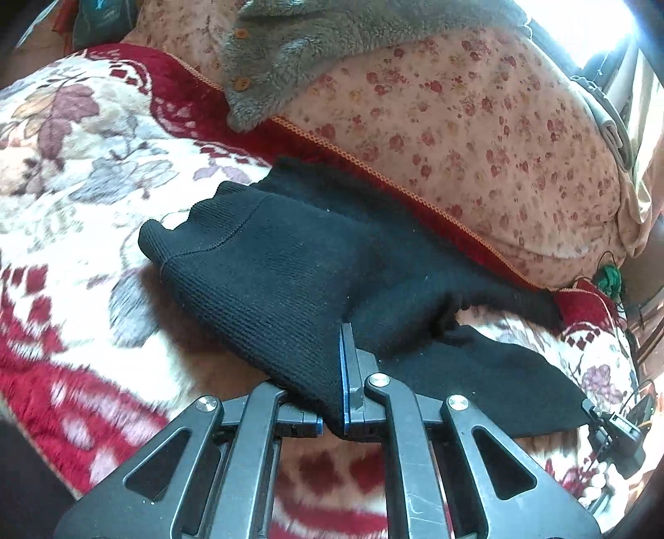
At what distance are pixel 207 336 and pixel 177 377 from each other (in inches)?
1.24

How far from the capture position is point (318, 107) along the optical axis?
1.154 ft

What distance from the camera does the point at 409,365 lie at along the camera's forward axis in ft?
0.517

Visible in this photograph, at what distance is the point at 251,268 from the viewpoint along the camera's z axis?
128 mm

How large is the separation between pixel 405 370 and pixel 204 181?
256mm

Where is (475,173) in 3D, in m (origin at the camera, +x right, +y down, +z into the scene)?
(0.266, -0.179, 0.384)

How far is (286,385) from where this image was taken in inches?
3.26

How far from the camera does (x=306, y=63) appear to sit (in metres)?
0.298

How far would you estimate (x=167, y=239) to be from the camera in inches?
4.94

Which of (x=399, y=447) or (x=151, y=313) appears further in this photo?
(x=151, y=313)

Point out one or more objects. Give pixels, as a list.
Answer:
- black knit pants [291,265]

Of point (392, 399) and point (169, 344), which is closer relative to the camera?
point (392, 399)

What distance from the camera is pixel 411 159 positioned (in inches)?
14.93

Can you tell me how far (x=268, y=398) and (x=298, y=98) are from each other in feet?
1.384

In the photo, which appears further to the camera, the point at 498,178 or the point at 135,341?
the point at 498,178

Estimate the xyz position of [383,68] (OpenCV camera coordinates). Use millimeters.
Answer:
(94, -353, 333)

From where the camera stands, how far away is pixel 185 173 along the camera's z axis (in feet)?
0.781

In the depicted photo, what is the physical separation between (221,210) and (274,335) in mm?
101
